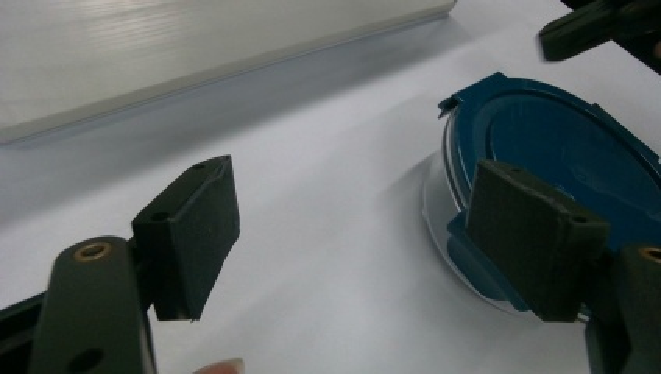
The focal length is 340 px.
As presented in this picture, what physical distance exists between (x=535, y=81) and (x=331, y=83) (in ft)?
0.46

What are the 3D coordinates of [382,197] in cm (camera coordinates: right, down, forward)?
(3.4, 0.6, 22.4)

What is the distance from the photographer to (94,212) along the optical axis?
17.1 centimetres

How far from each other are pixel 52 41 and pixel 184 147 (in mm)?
99

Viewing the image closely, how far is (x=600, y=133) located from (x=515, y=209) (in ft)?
0.56

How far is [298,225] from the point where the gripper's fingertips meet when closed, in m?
0.10

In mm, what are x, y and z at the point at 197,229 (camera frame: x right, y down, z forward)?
(-32, 10, 81)

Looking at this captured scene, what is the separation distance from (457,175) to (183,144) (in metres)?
0.16

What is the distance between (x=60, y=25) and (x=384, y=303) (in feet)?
0.84

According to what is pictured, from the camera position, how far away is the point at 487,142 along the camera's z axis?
17.7 centimetres

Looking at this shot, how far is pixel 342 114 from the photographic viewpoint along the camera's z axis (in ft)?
0.83

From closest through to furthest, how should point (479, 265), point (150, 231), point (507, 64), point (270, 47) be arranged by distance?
point (150, 231) < point (479, 265) < point (270, 47) < point (507, 64)

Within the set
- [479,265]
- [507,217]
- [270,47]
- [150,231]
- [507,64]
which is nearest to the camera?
[150,231]

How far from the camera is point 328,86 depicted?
0.863 ft

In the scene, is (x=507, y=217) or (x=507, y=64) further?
(x=507, y=64)

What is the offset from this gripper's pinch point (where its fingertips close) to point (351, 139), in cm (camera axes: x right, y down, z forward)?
(1.0, -3.0, 13.5)

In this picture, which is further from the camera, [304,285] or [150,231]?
[304,285]

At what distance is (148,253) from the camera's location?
0.239 feet

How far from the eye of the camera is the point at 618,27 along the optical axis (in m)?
0.22

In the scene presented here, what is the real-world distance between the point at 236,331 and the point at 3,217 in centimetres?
12.2

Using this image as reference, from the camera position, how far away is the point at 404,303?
191mm

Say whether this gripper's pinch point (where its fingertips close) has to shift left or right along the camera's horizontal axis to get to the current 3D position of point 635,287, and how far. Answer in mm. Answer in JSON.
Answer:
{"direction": "right", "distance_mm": 50}

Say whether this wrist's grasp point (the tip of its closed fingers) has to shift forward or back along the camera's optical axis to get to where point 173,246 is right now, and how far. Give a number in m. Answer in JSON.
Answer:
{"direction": "back", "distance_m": 0.036}

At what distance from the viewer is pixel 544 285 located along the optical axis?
79mm

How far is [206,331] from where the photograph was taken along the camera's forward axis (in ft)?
0.52

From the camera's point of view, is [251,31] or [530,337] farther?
[251,31]

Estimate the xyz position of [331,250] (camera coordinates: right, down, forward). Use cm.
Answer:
(0.0, 3.6, 19.6)
